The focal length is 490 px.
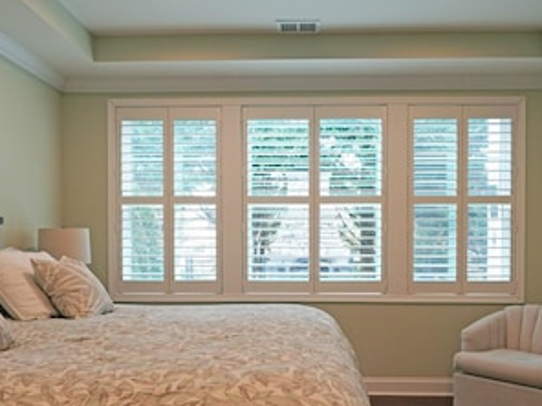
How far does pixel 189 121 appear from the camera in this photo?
4292 mm

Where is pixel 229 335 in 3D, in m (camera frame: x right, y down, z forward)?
(-0.16, 0.55, 1.98)

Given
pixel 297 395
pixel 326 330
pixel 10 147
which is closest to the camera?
pixel 297 395

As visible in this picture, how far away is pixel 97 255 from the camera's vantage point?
428cm

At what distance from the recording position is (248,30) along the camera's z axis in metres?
3.80

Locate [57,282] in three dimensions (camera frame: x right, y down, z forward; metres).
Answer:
(-1.13, 0.44, 2.68)

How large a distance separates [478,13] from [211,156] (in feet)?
7.40

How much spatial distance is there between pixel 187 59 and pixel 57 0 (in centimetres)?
90

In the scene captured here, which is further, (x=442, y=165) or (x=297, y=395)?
(x=442, y=165)

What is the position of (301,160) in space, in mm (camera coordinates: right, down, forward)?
(266, -341, 4201)

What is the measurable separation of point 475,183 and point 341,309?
5.00 feet

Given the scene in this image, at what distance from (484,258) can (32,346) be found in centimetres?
343

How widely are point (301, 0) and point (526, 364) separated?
274 cm

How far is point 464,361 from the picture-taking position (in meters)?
3.23

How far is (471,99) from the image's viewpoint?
4.09 meters

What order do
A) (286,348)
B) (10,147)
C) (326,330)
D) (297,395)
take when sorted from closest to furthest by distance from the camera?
(297,395) < (286,348) < (326,330) < (10,147)

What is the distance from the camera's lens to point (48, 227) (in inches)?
157

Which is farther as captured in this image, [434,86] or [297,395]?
[434,86]

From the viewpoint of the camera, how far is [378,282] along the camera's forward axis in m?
4.04

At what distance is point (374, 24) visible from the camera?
12.0 ft

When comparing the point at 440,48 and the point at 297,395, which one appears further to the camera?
the point at 440,48

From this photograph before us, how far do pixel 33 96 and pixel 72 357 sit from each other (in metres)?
2.92

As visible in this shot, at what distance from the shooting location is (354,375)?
164 cm
